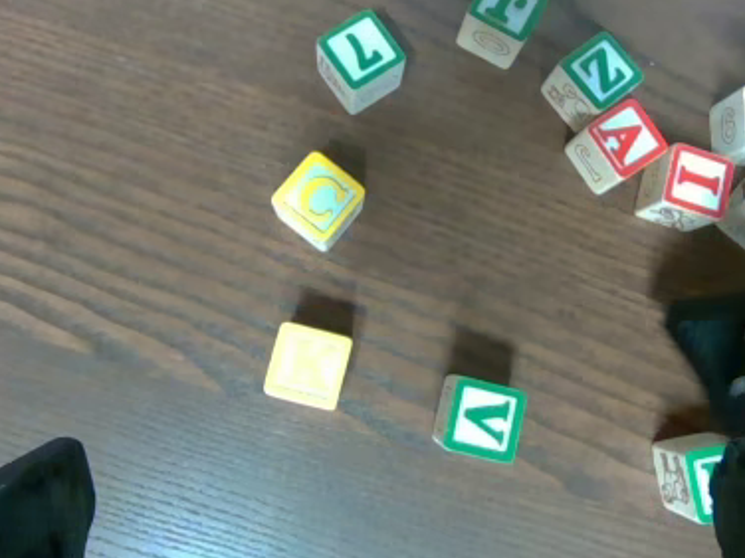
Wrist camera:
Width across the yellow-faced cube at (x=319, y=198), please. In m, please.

Approximately 0.032 m.

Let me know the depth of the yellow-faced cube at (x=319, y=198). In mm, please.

274 mm or so.

